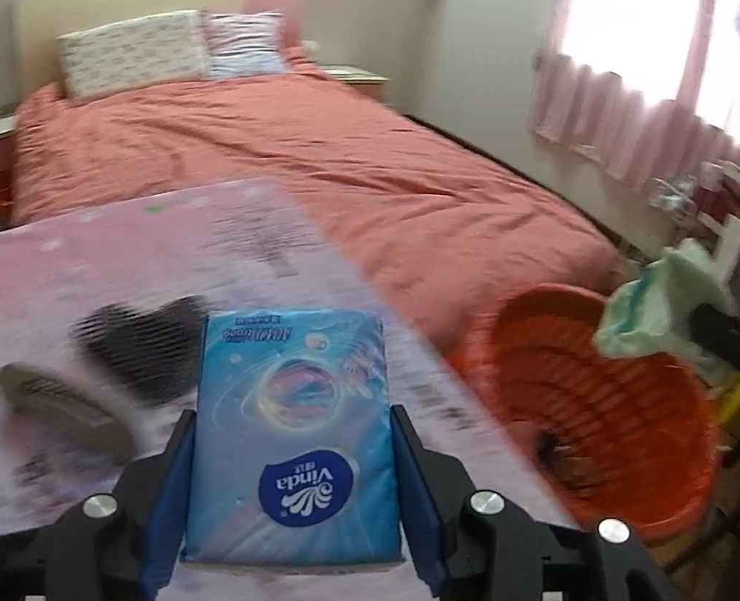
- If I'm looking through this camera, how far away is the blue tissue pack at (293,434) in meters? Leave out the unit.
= 0.102
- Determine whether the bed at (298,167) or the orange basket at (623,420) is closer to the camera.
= orange basket
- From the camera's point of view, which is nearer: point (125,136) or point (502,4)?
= point (125,136)
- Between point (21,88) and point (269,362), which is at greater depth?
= point (21,88)
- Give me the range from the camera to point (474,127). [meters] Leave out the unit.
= 2.760
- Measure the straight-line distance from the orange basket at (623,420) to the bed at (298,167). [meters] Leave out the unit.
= 0.978
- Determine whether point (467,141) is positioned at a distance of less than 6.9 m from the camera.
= yep
